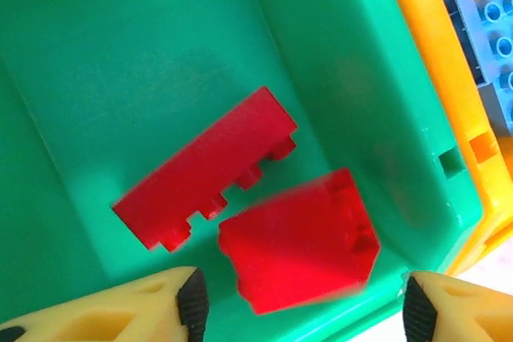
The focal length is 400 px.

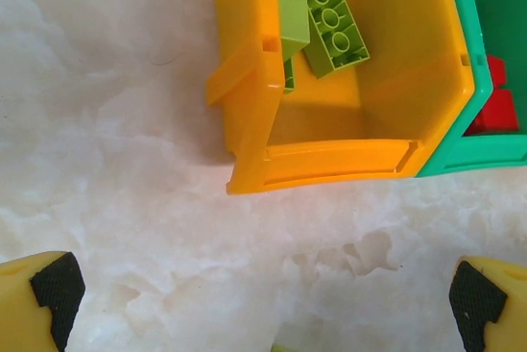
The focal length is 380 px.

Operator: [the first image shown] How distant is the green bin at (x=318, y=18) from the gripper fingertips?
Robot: About 0.078 m.
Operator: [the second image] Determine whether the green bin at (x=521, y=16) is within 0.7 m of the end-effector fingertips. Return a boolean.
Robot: true
